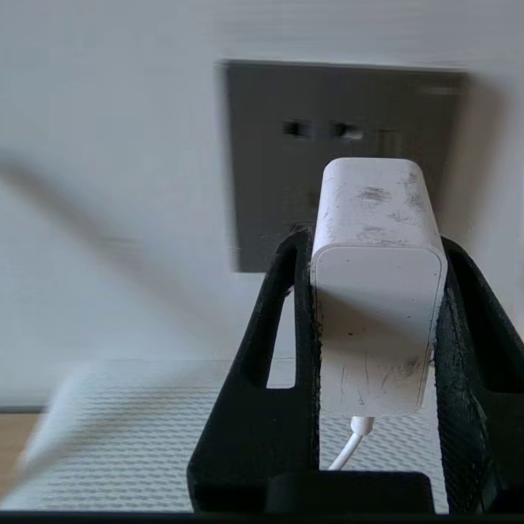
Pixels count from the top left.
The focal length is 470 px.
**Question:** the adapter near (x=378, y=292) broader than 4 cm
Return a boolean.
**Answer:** False

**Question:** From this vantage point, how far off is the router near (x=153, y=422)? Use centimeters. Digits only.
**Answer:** 21.3

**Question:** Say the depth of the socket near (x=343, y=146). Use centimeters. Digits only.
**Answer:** 18.5

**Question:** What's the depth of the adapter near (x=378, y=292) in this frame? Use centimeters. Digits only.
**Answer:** 10.5

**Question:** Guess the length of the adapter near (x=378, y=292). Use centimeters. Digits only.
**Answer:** 7.1

